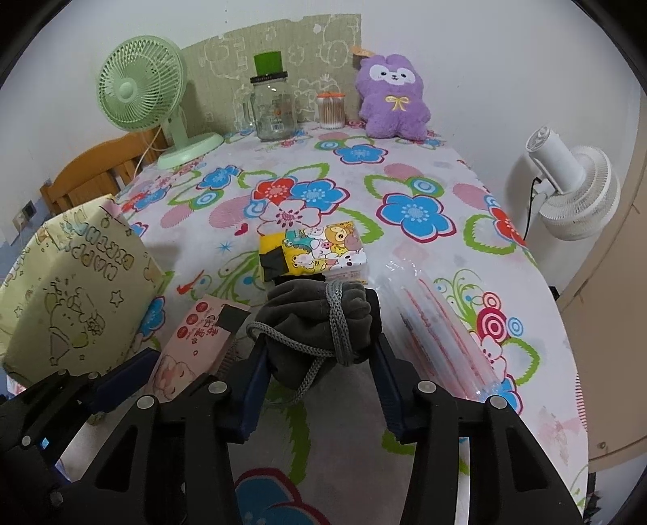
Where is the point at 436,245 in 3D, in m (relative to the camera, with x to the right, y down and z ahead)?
(0.102, -0.028, 0.203)

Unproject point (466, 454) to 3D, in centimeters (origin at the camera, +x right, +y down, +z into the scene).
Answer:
(7.9, 9.7, 9.3)

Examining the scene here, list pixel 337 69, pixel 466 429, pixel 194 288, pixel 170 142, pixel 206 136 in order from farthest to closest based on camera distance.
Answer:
pixel 170 142 > pixel 206 136 > pixel 337 69 > pixel 194 288 > pixel 466 429

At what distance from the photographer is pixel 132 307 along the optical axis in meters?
0.159

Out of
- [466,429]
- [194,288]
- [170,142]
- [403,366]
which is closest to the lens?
[466,429]

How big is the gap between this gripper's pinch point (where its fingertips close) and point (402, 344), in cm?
5.1

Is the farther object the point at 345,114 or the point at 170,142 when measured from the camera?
the point at 170,142

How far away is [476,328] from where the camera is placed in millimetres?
147

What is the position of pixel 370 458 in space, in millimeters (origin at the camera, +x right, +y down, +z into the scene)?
(26, 96, 104)

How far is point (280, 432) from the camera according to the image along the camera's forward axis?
0.117 m

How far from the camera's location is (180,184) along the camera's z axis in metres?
0.351

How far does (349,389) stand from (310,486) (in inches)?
2.44

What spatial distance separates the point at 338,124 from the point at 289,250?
0.418 meters

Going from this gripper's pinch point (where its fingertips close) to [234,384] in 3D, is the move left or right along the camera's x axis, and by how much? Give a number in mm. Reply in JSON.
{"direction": "left", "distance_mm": 32}

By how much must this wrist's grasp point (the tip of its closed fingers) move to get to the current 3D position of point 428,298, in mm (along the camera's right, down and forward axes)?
(63, -23, 10)

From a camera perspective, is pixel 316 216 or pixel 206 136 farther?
pixel 206 136

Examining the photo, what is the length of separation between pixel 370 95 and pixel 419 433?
0.501 m

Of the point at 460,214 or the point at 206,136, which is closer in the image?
the point at 460,214

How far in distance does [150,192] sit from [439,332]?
18.88 inches

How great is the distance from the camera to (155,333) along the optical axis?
0.540ft

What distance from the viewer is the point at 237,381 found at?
0.081 metres

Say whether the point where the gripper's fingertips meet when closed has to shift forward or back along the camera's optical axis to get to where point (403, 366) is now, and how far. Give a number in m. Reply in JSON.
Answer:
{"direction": "back", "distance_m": 0.040}

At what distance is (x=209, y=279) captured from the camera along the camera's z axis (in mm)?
198

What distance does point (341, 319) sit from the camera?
10.5cm

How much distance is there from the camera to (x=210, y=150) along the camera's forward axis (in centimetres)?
45.6

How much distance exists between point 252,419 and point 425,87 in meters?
0.651

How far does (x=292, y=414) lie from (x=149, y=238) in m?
0.268
